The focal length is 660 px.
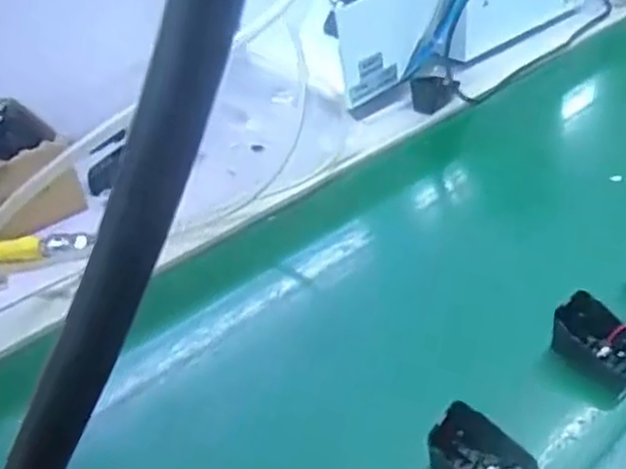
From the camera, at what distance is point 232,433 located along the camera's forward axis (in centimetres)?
72.4

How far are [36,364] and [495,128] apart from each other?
0.576 meters

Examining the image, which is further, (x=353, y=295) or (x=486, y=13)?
(x=486, y=13)

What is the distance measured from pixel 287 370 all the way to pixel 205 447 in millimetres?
120

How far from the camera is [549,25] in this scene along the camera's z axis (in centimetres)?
99.4

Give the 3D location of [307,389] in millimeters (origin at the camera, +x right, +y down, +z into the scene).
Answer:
(-6, 180, 769)

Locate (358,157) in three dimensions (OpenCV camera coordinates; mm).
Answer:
(51, -85, 736)

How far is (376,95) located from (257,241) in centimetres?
25.3

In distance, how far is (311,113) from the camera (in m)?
0.754

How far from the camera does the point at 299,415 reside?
0.772 m

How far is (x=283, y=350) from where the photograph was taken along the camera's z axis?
2.440ft

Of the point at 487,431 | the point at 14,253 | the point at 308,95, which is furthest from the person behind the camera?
the point at 308,95

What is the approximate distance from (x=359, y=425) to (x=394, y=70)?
438 mm

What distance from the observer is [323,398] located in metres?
0.783

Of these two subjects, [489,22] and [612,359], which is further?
[489,22]

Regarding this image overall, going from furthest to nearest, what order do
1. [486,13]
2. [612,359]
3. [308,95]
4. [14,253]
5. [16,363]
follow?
[486,13], [308,95], [14,253], [16,363], [612,359]

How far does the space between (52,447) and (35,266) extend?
621 mm

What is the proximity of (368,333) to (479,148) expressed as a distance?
0.883ft

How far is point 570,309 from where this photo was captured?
0.499 meters

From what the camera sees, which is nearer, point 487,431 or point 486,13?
point 487,431

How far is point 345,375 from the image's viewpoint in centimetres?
79.1

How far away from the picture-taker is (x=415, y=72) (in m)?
0.816

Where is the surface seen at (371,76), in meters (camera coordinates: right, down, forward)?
(0.071, -0.189, 0.797)
